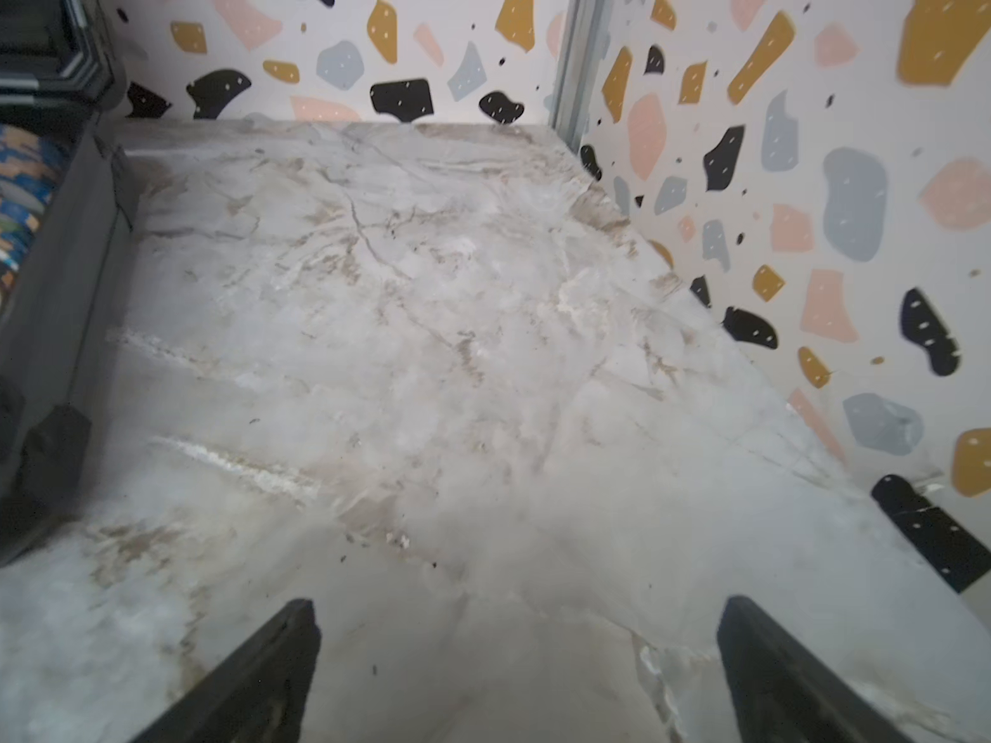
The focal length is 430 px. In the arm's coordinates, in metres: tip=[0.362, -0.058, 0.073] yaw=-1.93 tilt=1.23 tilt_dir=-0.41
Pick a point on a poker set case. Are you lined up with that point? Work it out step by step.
Poker set case: pixel (19, 61)
Going straight down, the gripper lands at: (497, 680)
Error right in the image ≈ -0.254 m
Error up in the image ≈ 0.219 m
Image right, in the arm's axes = (cos(yaw), sin(yaw)) = (cos(-1.93), sin(-1.93)) = (-0.352, -0.936)
Image up, in the arm's axes = (-sin(yaw), cos(yaw)) = (0.936, -0.352)
Move = error right * image right + error up * image up = -0.254 * (-0.352, -0.936) + 0.219 * (0.936, -0.352) = (0.294, 0.161) m
New position = tip + move = (0.362, -0.058) + (0.294, 0.161) = (0.656, 0.103) m
Length of the move = sqrt(0.294^2 + 0.161^2) = 0.335 m
Lined up (within 0.02 m)? 0.335 >= 0.02, so no
